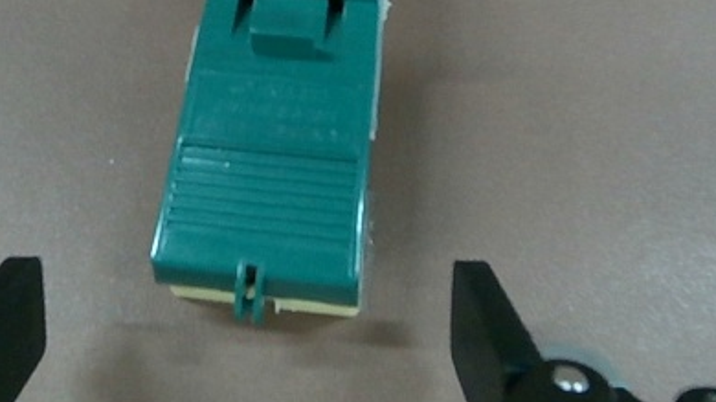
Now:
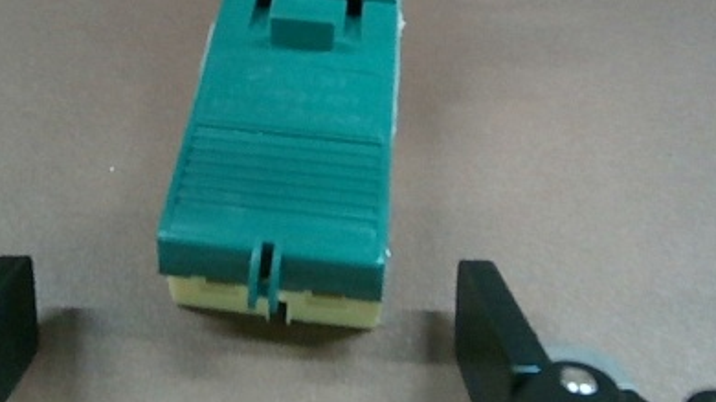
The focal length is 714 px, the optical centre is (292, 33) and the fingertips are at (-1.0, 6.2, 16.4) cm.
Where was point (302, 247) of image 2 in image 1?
[282, 268]
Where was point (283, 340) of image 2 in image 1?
[275, 328]
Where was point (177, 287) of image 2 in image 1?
[173, 287]
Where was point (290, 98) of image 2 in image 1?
[272, 113]
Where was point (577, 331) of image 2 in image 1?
[564, 316]
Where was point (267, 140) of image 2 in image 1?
[249, 159]
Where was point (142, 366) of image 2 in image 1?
[145, 351]
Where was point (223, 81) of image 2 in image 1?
[207, 96]
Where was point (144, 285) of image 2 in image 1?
[145, 276]
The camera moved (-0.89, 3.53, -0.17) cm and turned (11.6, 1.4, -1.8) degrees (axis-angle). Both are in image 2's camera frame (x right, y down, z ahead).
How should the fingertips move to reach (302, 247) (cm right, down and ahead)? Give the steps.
In image 1: (282, 268)
Lens distortion: small
With the camera's turn undone = (282, 268) rotated by (-11.6, -1.4, 1.8) degrees = (252, 442)
Shift in y = 442 - 247 = 195 px
Pixels from centre = 442 - 33 = 409 px
Depth = (focal length * move down - pixels from centre * move ahead) / shift = (714 * 3.53 - 409 * (-0.17)) / 195 = (2520.42 - (-69.53)) / 195 = 2589.95 / 195 = 13.3 cm
Right of the camera = (x - centre x) * depth / focal length = (302 - 292) * 13.3 / 714 = 0.2 cm
Down from the camera = (y - centre y) * depth / focal length = (247 - 33) * 13.3 / 714 = 4.0 cm
Offset = (right, down, depth) - fingertips = (0.2, 4.0, 13.3) - (-1.0, 6.2, 16.4) = (1.2, -2.2, -3.1) cm
Between the fingers? no
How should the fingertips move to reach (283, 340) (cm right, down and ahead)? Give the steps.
In image 1: (275, 328)
Lens distortion: small
With the camera's turn undone = (275, 328) rotated by (-11.6, -1.4, 1.8) degrees = (242, 515)
Shift in y = 515 - 340 = 175 px
Pixels from centre = 515 - 33 = 482 px
Depth = (focal length * move down - pixels from centre * move ahead) / shift = (714 * 3.53 - 482 * (-0.17)) / 175 = (2520.42 - (-81.94)) / 175 = 2602.36 / 175 = 14.9 cm
Right of the camera = (x - centre x) * depth / focal length = (283 - 292) * 14.9 / 714 = -0.2 cm
Down from the camera = (y - centre y) * depth / focal length = (340 - 33) * 14.9 / 714 = 6.4 cm
Offset = (right, down, depth) - fingertips = (-0.2, 6.4, 14.9) - (-1.0, 6.2, 16.4) = (0.8, 0.2, -1.5) cm
Between the fingers? yes
